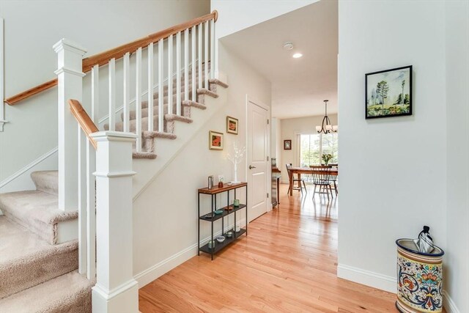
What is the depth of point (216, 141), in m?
2.697
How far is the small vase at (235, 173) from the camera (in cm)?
297.1
